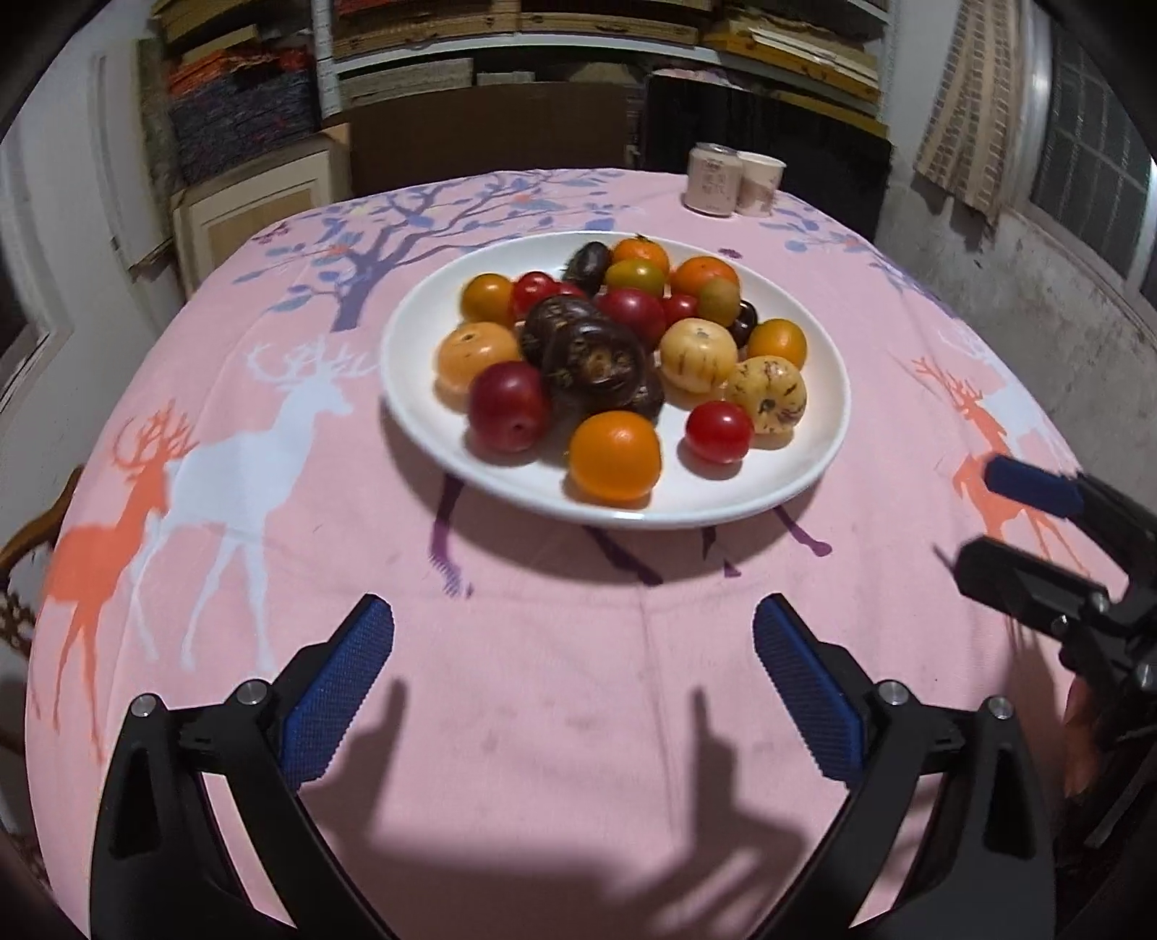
(1) The dark brown fruit @ (592, 364) or the white plate: which one is nearer the camera?
Solution: the dark brown fruit
(2) open gripper how much for the dark brown fruit @ (592, 364) in centimetres?
Solution: about 4.0 cm
